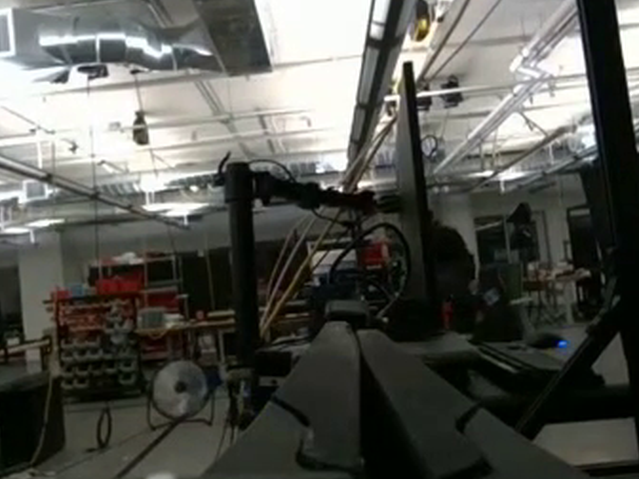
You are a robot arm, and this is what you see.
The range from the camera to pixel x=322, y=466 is 6.0 centimeters.
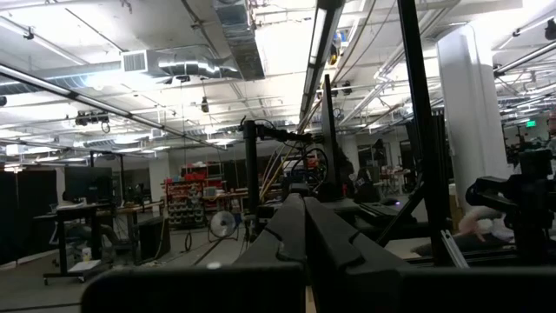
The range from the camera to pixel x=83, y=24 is 266.8 centimeters.
